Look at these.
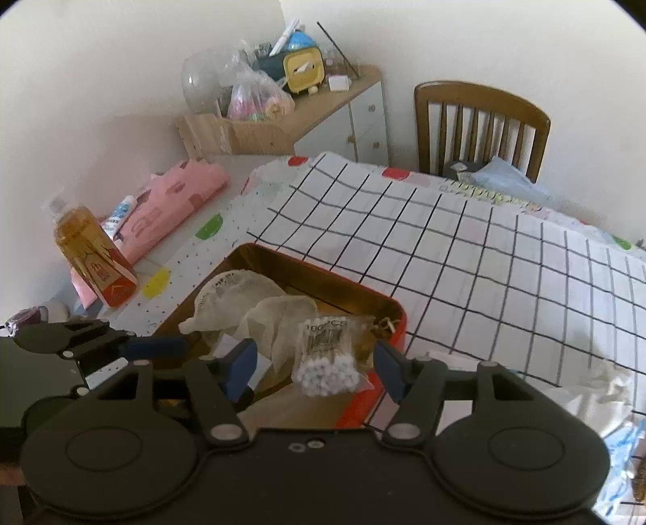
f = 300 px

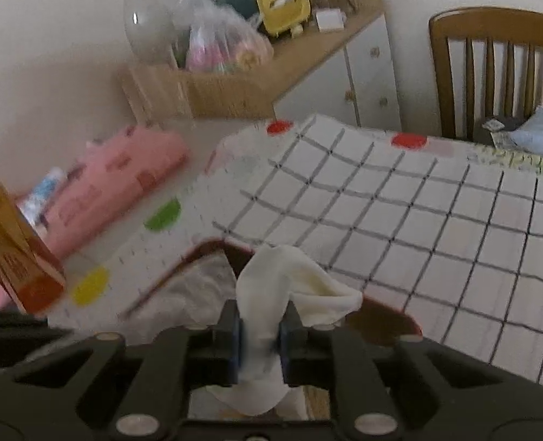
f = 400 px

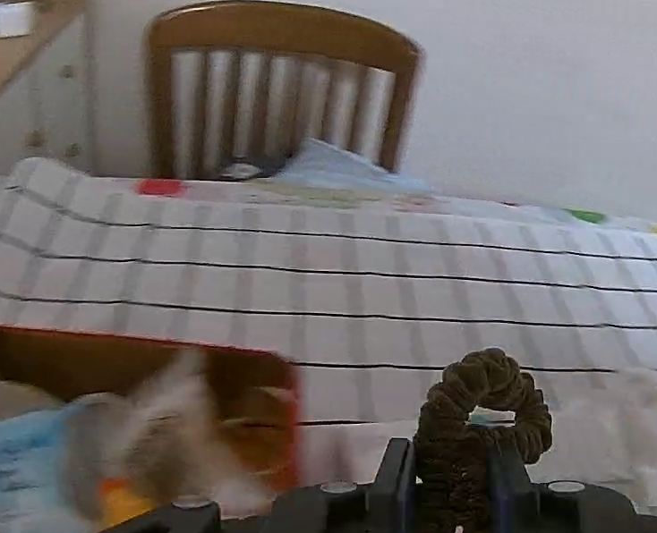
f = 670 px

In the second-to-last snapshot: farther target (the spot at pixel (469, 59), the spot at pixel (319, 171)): spot at pixel (469, 59)
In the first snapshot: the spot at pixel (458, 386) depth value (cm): 8.0
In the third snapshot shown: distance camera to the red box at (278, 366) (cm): 31.5
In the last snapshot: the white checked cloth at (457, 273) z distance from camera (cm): 49.7
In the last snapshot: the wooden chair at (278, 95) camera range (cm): 115.3
